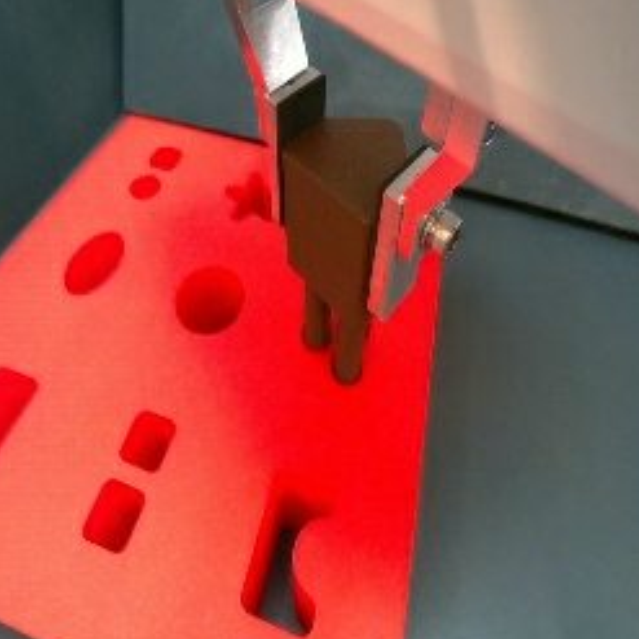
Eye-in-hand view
Q: What's the distance from my viewpoint to the spot at pixel column 554, row 580, in m? Use a full sentence.
A: The scene depth at the spot at pixel column 554, row 580 is 0.196 metres.
Q: What's the depth of the spot at pixel column 197, row 430 in this frame, in m? Use a full sentence.
A: From where the picture was taken, the spot at pixel column 197, row 430 is about 0.172 metres away.
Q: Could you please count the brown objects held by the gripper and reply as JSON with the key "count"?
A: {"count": 1}
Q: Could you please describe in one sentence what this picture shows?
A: A metal gripper holds a brown piece with two round prongs over a red board that has cut-outs of various shapes, with dark grey surfaces around it.
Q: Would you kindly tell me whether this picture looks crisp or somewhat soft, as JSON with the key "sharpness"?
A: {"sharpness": "somewhat soft"}
Q: Compute the depth of the red block @ column 381, row 510 in camera coordinates. Measure in m. Use a full sentence.
A: The distance between the lens and the red block @ column 381, row 510 is 0.158 metres.
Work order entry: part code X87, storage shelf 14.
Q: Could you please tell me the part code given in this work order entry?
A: The part code is X87.
